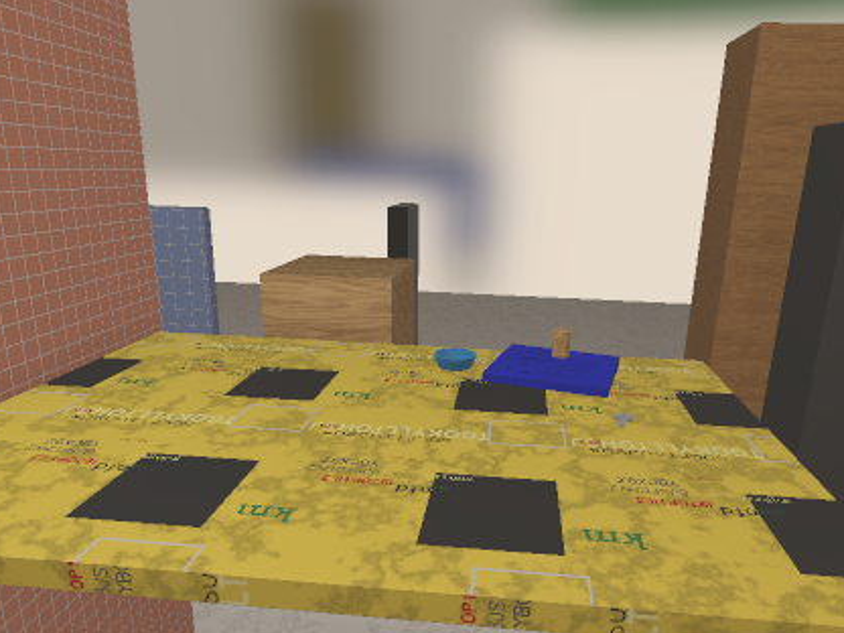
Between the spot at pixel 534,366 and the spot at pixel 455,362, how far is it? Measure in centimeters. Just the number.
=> 12.1
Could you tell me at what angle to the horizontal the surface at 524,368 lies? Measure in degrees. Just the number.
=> 1
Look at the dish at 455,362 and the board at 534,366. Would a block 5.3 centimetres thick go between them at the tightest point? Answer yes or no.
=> No.
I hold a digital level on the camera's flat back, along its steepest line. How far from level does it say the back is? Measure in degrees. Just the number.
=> 77
